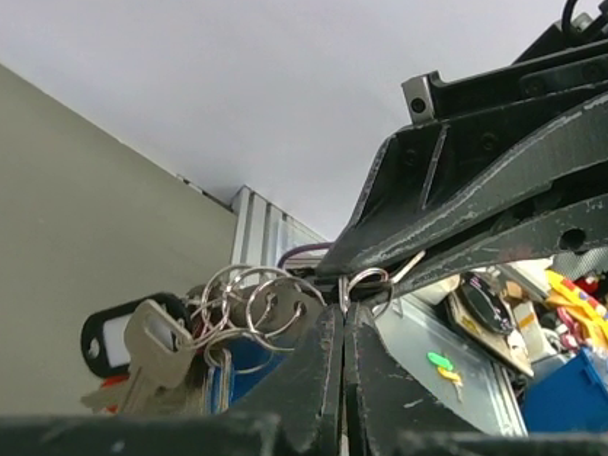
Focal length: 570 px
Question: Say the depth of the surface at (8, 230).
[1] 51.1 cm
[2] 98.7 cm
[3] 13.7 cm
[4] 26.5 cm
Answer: [1] 51.1 cm

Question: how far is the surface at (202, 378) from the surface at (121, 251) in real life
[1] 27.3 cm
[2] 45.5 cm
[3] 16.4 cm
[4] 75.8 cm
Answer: [2] 45.5 cm

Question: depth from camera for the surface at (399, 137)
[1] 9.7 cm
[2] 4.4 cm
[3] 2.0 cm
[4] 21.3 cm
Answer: [4] 21.3 cm

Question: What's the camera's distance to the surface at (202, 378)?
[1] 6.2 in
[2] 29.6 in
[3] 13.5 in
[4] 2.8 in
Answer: [1] 6.2 in

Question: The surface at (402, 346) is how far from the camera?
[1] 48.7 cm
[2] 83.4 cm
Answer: [2] 83.4 cm

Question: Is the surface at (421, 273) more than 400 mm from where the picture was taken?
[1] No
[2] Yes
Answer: [1] No

